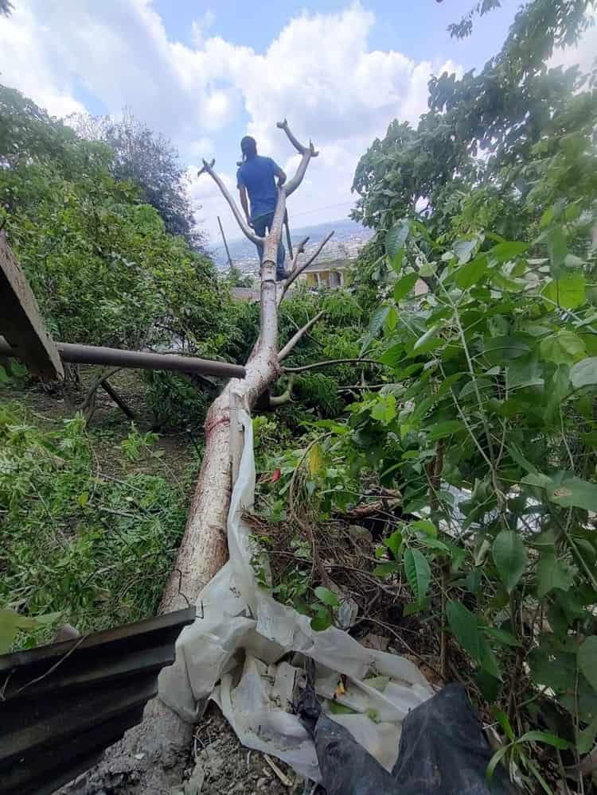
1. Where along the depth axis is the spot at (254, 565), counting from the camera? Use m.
around 1.7 m
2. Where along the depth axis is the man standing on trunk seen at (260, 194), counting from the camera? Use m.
around 4.9 m
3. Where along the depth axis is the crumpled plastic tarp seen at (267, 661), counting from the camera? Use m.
around 1.6 m
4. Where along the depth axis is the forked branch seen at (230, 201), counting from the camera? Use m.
around 4.7 m
